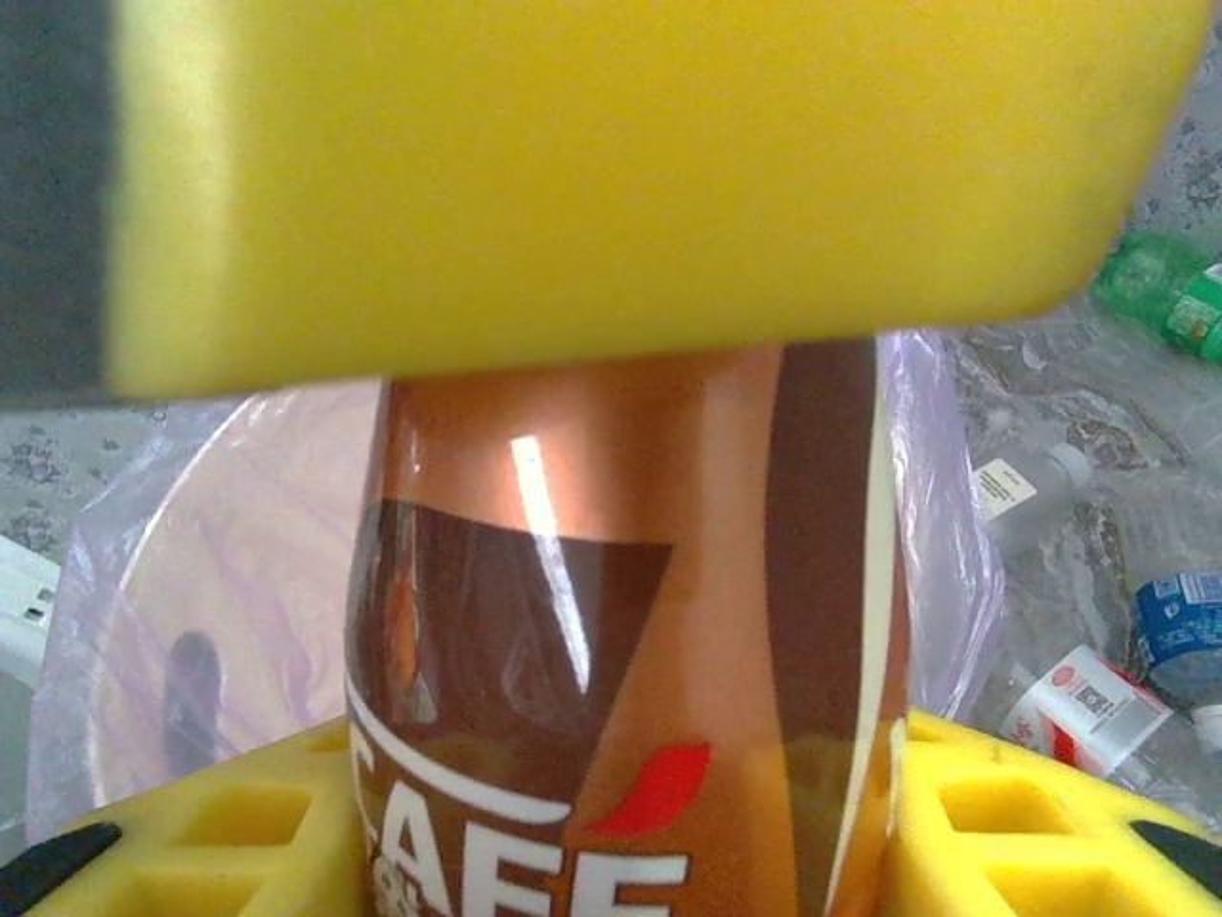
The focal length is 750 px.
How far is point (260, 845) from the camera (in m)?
0.07
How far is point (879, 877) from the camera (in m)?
0.06
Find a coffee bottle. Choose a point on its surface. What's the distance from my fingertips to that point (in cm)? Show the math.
Where the fingertips would meet: at (622, 741), depth: about 9.3 cm
Coffee bottle: at (631, 619), depth: about 5.0 cm
Forward = object depth - fingertip depth = 5.0 - 9.3 = -4.3 cm
Right of the fingertips: about 0.0 cm
Down from the fingertips: about -2.5 cm
Total distance = sqrt(forward^2 + right^2 + down^2) = sqrt((-4.3)^2 + 0.0^2 + (-2.5)^2) = 5.0 cm
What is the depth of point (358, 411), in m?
0.33
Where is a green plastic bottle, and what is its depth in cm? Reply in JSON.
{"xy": [1156, 281], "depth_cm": 54.5}
